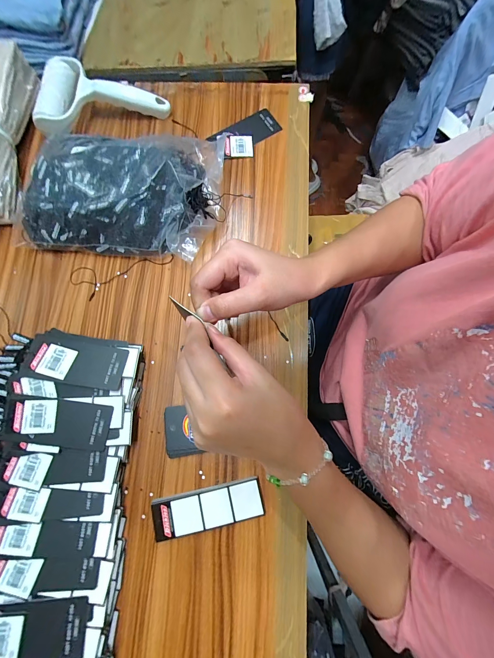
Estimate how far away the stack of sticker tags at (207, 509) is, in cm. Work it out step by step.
Edges: (152, 523), (262, 497)
Actual span ≈ 12.5 cm
Span in pixels = √((262 - 152)² + (523 - 497)²) = 113 px
Focal length ≈ 270 px
Depth = focal length · actual span / span in pixels = 270 · 12.5 / 113 = 29.9 cm
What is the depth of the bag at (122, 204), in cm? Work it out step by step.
Edges: (21, 196), (219, 202)
Actual span ≈ 26.1 cm
Span in pixels = √((219 - 21)² + (202 - 196)²) = 198 px
Depth = focal length · actual span / span in pixels = 270 · 26.1 / 198 = 35.6 cm
